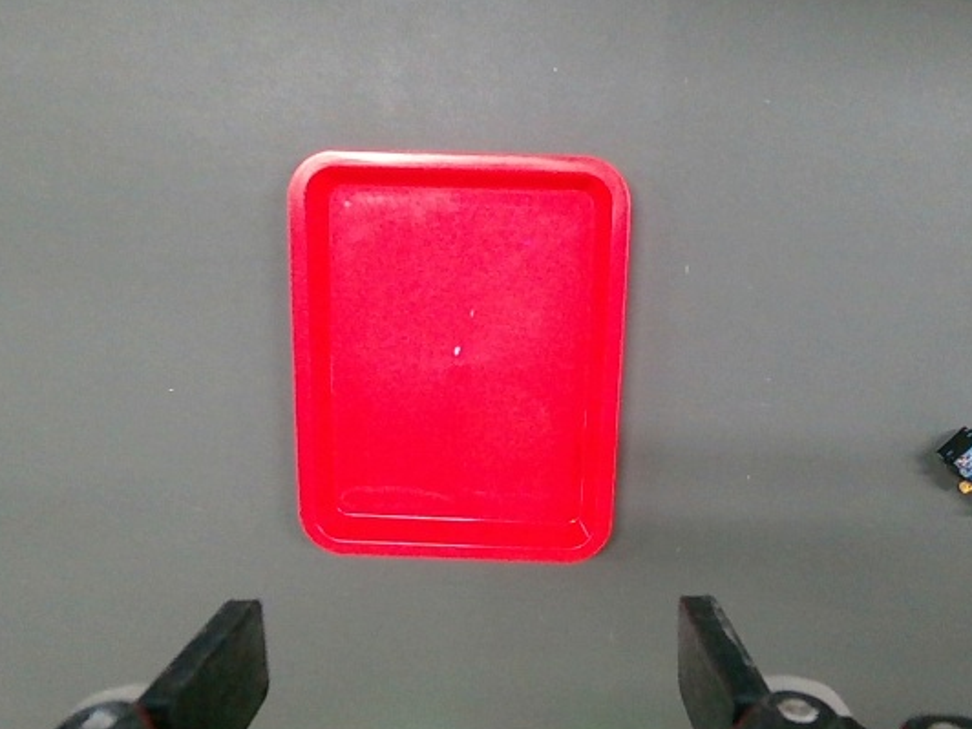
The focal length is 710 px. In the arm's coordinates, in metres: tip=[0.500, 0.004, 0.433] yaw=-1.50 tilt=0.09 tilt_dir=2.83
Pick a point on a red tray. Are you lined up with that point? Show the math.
Red tray: at (459, 282)
Spot straight below the gripper: (523, 363)
Error right in the image ≈ -0.052 m
Error up in the image ≈ 0.069 m
Image right, in the arm's axes = (cos(yaw), sin(yaw)) = (cos(-1.50), sin(-1.50)) = (0.071, -0.997)
Image up, in the arm's axes = (-sin(yaw), cos(yaw)) = (0.997, 0.071)
Move = error right × image right + error up × image up = -0.052 × (0.071, -0.997) + 0.069 × (0.997, 0.071) = (0.065, 0.057) m
Goal = tip + move = (0.500, 0.004) + (0.065, 0.057) = (0.565, 0.061) m
Length of the move = √(0.065² + 0.057²) = 0.086 m
Lined up (within 0.02 m)? 0.086 ≥ 0.02, so no
